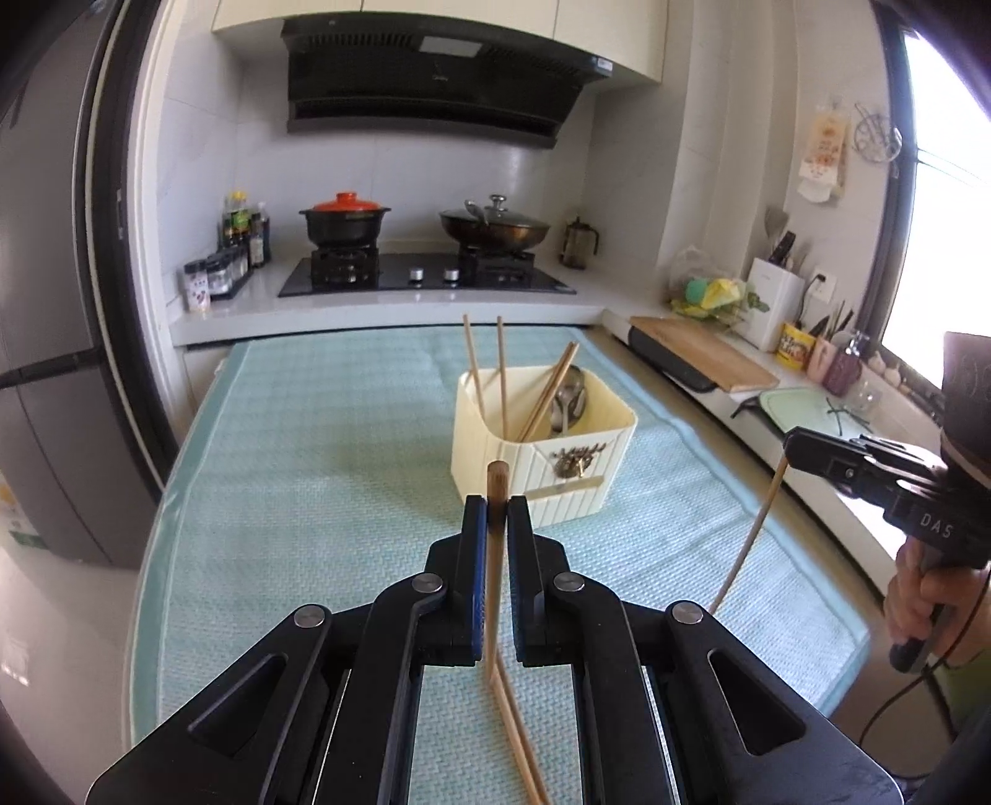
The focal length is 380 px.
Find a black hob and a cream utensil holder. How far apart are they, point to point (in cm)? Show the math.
Black hob: pixel (363, 269), depth: about 90.0 cm
Cream utensil holder: pixel (565, 476), depth: about 35.1 cm
Gap in the image plane: about 58.2 cm
Depth gap = 90.0 - 35.1 = 54.9 cm
Distance = sqrt(gap in the image plane^2 + depth gap^2) = sqrt(58.2^2 + 54.9^2) = 80.0 cm
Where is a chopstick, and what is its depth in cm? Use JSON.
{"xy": [562, 365], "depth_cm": 43.6}
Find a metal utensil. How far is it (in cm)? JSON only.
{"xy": [569, 404], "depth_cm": 44.7}
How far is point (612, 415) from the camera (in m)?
0.402
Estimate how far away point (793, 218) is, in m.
0.787
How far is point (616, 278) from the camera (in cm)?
118.3
